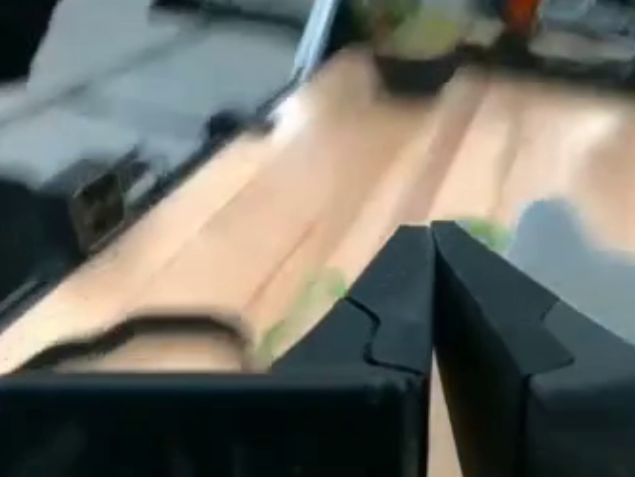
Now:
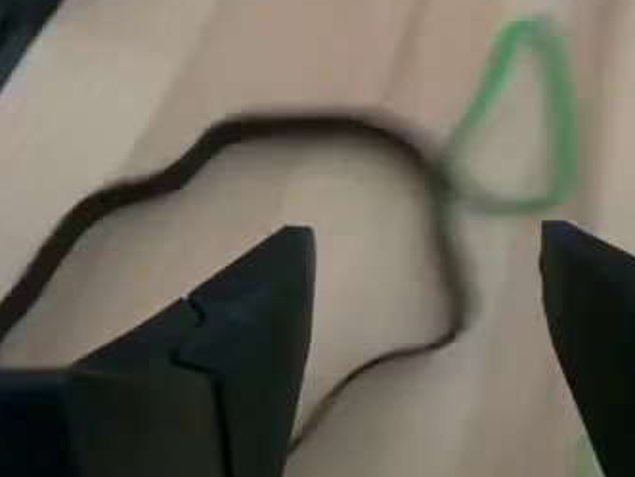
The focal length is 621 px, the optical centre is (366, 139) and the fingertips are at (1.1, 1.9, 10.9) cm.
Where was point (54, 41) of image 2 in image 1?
[63, 289]
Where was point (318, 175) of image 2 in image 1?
[183, 350]
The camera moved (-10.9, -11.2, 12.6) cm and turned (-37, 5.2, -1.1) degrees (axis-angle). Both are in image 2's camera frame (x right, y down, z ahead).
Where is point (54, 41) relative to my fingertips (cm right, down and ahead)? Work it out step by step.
Same point in image 1: (63, 289)
Lens distortion: small
Corrected for the turn = (63, 289) rotated by (37, -5.2, 1.1) degrees = (-33, -141)
Disparity in y = -141 - 41 = -182 px
Pixels from centre = -141 - 139 = -280 px
Depth = (focal length × move down - pixels from centre × move ahead) / disparity = (621 × (-11.2) - (-280) × 12.6) / (-182) = (-6955.2 - (-3528)) / (-182) = -3427.2 / (-182) = 18.8 cm
Right of the camera = (x - centre x) × depth / focal length = (54 - 366) × 18.8 / 621 = -9.4 cm
Down from the camera = (y - centre y) × depth / focal length = (41 - 139) × 18.8 / 621 = -3.0 cm
Offset = (right, down, depth) - fingertips = (-9.4, -3.0, 18.8) - (1.1, 1.9, 10.9) = (-10.5, -4.9, 7.9) cm
Would the fingertips close on that exact spot? no
